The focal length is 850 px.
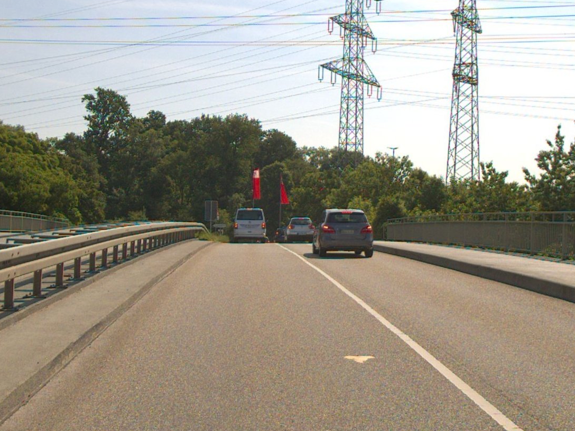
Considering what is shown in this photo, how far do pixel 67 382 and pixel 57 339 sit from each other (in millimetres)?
1318

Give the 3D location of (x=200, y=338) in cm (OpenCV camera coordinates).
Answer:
(-96, 129, 938)

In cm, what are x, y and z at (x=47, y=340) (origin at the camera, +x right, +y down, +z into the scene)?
(-230, 114, 816)

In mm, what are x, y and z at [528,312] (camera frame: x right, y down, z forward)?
(3411, 1309, 12250)

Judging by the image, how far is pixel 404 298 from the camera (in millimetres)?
14047

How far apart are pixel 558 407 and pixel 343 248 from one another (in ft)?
68.1

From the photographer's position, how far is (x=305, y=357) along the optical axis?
27.5 feet

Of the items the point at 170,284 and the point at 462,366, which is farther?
the point at 170,284

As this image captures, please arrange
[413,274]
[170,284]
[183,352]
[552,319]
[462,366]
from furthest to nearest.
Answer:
1. [413,274]
2. [170,284]
3. [552,319]
4. [183,352]
5. [462,366]

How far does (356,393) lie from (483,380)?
4.00 feet

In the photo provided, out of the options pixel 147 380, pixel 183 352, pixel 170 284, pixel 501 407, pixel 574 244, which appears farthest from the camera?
pixel 574 244

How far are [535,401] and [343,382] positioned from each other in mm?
1531

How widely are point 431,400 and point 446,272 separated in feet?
44.8

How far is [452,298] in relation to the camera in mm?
14047

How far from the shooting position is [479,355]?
28.3 feet

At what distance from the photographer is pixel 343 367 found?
794 cm

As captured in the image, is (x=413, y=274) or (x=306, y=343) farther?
(x=413, y=274)

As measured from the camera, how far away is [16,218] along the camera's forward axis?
51.1 meters

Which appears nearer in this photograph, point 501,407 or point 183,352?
point 501,407

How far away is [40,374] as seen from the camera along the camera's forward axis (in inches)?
267

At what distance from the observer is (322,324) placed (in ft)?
35.0

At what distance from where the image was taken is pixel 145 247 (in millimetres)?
22562

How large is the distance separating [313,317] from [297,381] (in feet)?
13.3
